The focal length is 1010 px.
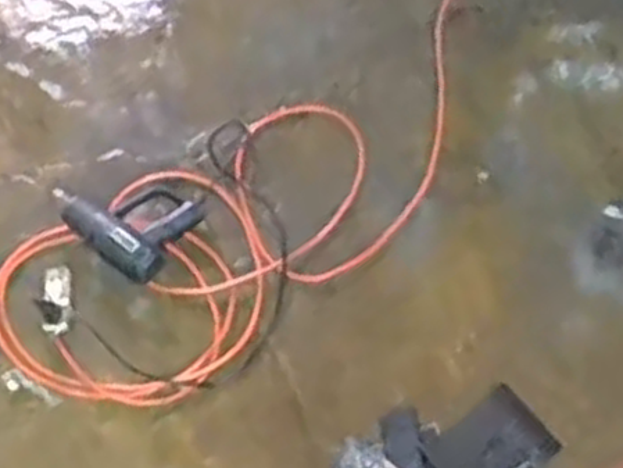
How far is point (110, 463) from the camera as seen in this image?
5.215 ft

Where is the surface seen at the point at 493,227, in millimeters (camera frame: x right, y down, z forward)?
(310, -11, 1734)

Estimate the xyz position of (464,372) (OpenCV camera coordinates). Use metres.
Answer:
(0.239, 0.218, 1.579)

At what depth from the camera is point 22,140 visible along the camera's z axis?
1.89 m

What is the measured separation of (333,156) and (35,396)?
27.16 inches

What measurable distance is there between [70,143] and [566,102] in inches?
36.26

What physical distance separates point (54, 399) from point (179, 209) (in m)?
0.39

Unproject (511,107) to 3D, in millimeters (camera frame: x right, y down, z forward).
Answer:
(375, -236, 1926)

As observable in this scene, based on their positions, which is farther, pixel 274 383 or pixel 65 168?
pixel 65 168

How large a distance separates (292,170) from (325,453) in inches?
22.48

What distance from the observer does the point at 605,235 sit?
5.773ft

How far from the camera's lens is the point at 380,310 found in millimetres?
1694

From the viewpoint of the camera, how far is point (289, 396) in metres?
1.60

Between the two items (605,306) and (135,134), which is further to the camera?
(135,134)

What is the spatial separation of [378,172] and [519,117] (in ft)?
0.99

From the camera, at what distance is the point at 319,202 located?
1.88 meters

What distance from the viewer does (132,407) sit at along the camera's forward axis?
1.61m

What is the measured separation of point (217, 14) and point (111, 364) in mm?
772

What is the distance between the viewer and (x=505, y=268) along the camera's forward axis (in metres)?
1.70

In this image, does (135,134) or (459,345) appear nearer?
(459,345)

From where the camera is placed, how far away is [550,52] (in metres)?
1.93
